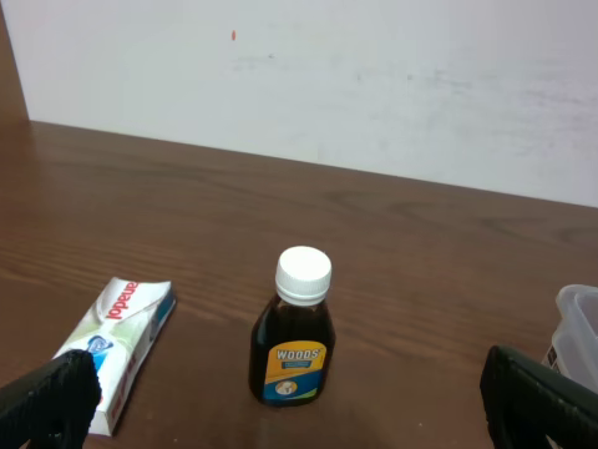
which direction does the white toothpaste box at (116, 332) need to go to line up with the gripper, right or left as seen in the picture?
right
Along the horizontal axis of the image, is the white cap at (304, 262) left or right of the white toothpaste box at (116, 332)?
right
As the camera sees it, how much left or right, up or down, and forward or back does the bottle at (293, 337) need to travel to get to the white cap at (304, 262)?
right: 0.6 cm, up: 4.4 cm and back: 1.1 cm
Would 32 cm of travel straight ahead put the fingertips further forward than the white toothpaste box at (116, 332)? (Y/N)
Y
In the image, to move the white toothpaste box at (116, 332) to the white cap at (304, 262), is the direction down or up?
up
